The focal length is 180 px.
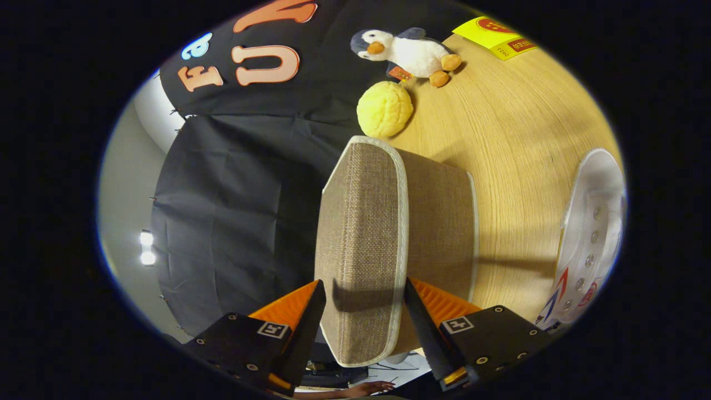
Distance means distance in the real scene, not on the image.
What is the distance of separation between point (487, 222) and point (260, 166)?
101.8 centimetres

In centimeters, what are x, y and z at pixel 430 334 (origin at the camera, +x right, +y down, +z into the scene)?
(3.6, 7.5, 6.7)

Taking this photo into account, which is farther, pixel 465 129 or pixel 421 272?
pixel 465 129

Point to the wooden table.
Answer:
(517,138)

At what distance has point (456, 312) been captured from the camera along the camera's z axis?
3.09 inches

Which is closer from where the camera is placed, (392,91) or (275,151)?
(392,91)

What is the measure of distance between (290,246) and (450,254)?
0.86 meters

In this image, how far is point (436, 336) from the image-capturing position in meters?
0.06

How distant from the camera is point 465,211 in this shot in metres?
0.19

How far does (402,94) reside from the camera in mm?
321

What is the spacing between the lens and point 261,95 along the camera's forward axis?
66.0 centimetres

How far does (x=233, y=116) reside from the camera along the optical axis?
0.76 meters

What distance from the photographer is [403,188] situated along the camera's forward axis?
0.14 meters

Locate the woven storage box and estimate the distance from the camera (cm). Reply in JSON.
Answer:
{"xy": [389, 234], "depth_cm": 13.2}

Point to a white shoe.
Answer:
[591, 239]

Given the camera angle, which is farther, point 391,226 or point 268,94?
point 268,94

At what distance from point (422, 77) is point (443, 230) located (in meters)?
0.35

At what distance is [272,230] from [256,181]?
31.2 cm

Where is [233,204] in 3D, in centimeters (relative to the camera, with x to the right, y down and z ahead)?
(-68.2, -1.6, 79.8)

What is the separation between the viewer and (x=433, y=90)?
290mm
